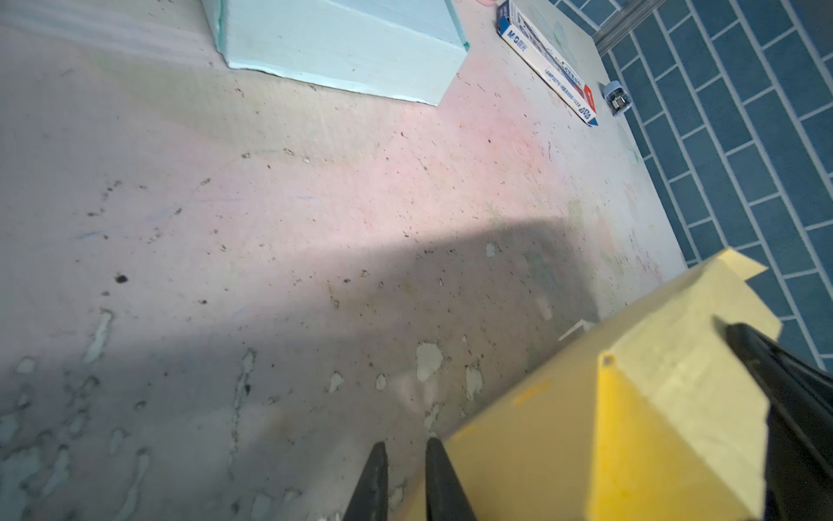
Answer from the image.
The side offset from the fingertips to the box near (516, 28) works out to 133 mm right.
From the wrist cam's viewpoint, getting the tool on the box near (516, 28) means going up.
The box near (516, 28) appears at a camera distance of 336 mm.
